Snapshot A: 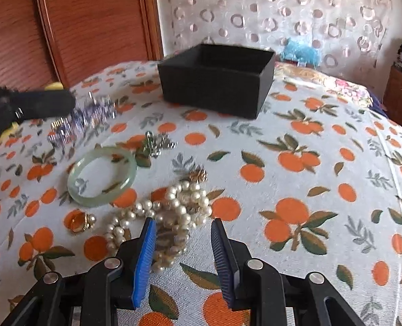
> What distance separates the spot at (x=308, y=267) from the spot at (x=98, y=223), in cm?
15.9
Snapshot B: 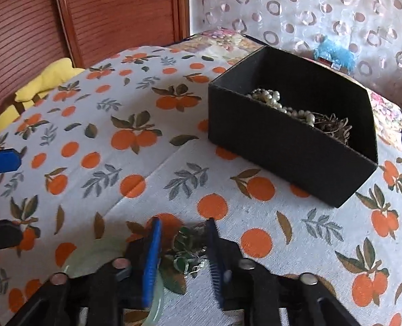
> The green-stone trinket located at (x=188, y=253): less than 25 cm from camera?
Yes.
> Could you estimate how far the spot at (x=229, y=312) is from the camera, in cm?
9.7
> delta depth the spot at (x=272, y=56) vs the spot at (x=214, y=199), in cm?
5.8
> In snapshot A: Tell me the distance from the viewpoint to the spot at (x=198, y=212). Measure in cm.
14.4
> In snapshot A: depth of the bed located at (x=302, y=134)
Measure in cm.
21.3
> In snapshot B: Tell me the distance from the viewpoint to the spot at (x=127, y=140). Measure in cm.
18.3
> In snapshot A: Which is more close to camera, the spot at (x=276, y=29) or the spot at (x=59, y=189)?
spot at (x=59, y=189)
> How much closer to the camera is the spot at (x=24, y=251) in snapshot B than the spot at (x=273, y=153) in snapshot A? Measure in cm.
8.5
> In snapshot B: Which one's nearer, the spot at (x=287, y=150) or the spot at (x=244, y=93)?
spot at (x=287, y=150)
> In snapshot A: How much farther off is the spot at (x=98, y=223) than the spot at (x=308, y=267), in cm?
3.1
